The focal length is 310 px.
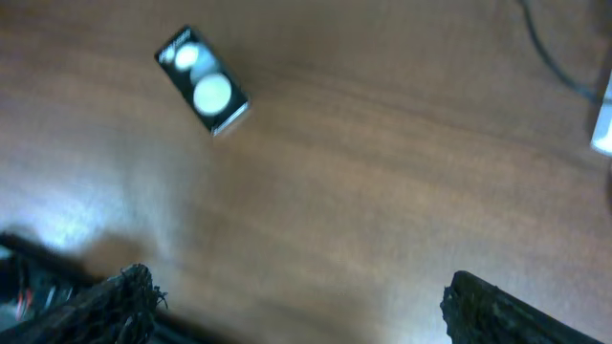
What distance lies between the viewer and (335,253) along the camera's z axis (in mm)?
363

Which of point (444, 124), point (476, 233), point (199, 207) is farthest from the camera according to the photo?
point (199, 207)

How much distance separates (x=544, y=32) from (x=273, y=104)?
328mm

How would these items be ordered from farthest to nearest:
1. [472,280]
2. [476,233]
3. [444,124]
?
[444,124]
[476,233]
[472,280]

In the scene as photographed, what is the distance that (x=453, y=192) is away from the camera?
1.132 feet

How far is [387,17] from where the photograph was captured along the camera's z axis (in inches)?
15.49

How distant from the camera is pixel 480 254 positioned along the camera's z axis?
0.33 meters

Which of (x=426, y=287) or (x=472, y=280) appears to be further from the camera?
(x=426, y=287)

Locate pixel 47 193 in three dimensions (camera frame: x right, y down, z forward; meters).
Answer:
(-0.390, 0.034, 0.468)

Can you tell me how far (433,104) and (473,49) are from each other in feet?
0.27

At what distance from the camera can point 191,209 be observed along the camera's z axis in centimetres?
41.1

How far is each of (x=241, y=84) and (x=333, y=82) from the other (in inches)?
4.96

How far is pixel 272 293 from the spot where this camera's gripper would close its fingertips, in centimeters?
30.1

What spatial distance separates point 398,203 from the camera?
1.168 ft

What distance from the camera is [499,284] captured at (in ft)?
1.06

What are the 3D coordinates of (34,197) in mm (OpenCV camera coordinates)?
(-413, 40, 473)

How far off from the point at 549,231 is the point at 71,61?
0.70 m

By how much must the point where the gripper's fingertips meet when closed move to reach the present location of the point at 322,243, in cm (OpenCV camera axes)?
(2.3, 5.0, 27.3)

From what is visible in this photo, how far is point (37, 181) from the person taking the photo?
1.562ft

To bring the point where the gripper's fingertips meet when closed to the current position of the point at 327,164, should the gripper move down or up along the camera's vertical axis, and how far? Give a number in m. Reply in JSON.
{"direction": "up", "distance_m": 0.043}

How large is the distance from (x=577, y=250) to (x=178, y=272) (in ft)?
1.48

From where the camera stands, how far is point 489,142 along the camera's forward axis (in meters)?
0.34

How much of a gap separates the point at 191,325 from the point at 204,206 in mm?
149

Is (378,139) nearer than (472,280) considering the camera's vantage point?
No

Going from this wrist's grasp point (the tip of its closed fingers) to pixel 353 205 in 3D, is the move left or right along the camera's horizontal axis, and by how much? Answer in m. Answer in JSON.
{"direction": "right", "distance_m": 0.059}

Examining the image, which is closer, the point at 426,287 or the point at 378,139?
the point at 426,287

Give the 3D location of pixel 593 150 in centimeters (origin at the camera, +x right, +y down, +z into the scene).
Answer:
(30.4, -2.2, 32.2)
